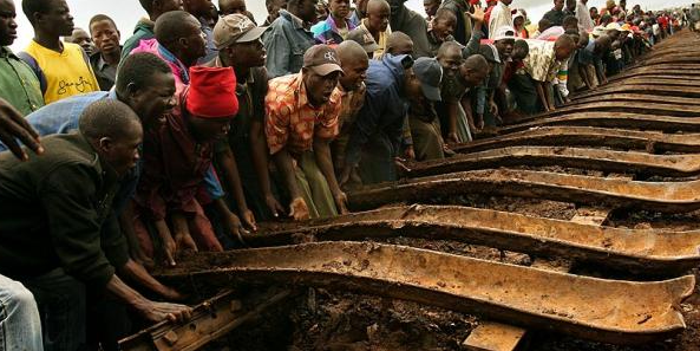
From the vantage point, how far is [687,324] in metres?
2.68

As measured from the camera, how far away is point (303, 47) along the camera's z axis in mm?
5284

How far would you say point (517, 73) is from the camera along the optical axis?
931 cm

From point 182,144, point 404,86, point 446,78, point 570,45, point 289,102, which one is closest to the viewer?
point 182,144

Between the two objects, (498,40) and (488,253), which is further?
(498,40)

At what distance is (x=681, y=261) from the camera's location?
2673 millimetres

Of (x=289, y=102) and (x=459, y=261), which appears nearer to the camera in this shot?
(x=459, y=261)

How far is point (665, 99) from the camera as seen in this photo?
770 centimetres

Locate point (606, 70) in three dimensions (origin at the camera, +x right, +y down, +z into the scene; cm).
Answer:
(813, -333, 1696)

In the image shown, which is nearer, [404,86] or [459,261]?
[459,261]

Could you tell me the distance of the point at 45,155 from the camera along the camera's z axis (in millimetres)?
2262

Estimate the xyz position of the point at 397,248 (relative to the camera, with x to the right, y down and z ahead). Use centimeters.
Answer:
(26, 40, 291)

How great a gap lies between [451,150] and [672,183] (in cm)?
271

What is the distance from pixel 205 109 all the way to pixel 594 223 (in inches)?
100

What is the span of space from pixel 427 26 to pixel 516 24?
4.68 meters

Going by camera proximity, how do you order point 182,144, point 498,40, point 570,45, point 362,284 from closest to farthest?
1. point 362,284
2. point 182,144
3. point 498,40
4. point 570,45

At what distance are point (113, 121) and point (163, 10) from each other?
2281 millimetres

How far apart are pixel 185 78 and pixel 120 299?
161cm

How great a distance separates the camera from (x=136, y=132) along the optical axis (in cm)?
248

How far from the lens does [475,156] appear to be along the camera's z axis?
17.9 ft

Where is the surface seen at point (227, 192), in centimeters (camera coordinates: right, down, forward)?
(-94, 13, 412)

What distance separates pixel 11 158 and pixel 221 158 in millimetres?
1696

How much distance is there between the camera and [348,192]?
194 inches
